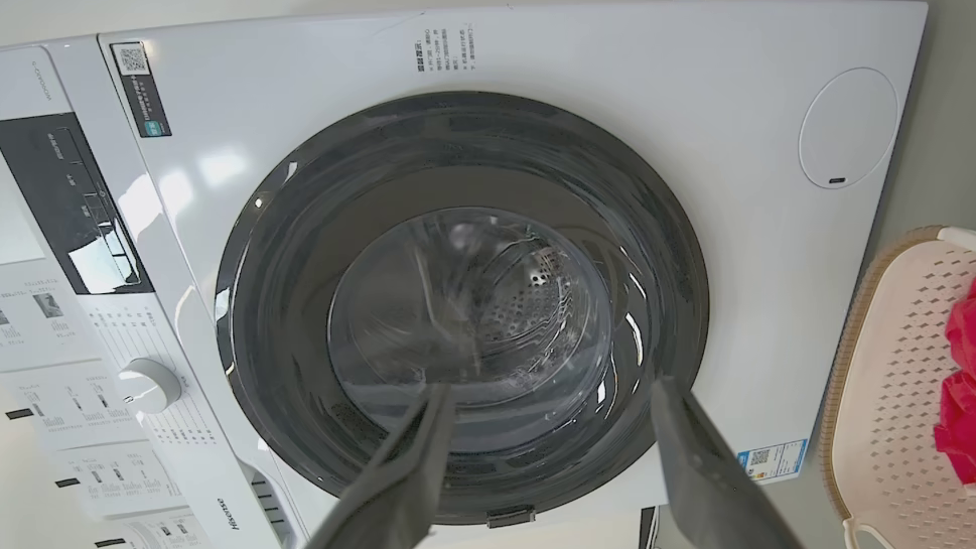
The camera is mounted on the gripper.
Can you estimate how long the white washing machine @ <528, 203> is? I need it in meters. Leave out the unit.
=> 0.799
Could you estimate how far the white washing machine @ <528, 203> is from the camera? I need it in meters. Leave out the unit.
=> 0.451
